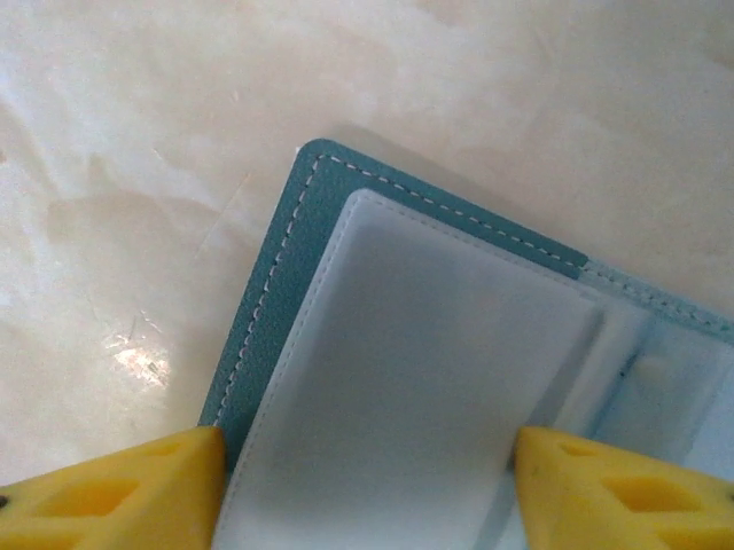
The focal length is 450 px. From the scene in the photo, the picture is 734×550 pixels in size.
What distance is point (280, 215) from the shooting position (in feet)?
0.28

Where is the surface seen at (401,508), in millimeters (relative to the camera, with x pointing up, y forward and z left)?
(-46, 90, -7)

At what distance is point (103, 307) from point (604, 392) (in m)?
0.10

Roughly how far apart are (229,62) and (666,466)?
10.3 centimetres

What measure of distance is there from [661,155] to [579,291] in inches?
1.26

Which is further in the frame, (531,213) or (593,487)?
(531,213)

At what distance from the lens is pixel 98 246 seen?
0.09 m

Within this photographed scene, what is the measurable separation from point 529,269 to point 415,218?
2.3cm

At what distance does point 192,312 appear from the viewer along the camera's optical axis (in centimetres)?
9.2

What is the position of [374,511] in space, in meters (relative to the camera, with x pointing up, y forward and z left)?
(-0.047, 0.090, -0.001)

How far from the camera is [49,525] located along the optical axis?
0.06m

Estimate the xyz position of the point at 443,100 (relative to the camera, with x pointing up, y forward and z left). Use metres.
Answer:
(0.034, 0.086, -0.014)

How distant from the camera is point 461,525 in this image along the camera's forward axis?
0.09 metres

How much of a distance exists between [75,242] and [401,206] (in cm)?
6.5

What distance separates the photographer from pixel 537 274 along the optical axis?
0.08m

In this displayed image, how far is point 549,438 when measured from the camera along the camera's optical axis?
0.08m

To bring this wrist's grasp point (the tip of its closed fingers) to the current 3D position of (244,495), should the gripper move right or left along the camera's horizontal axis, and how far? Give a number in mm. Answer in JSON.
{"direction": "left", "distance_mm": 25}

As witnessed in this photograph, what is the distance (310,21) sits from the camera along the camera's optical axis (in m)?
0.08

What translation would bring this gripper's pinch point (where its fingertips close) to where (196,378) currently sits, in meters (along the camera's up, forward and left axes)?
(0.015, 0.001, 0.036)

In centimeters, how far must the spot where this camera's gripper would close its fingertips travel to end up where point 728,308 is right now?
8.1

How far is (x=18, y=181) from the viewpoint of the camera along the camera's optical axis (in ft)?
0.29

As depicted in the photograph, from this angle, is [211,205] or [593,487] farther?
[211,205]

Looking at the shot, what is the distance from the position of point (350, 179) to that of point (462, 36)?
0.112 ft
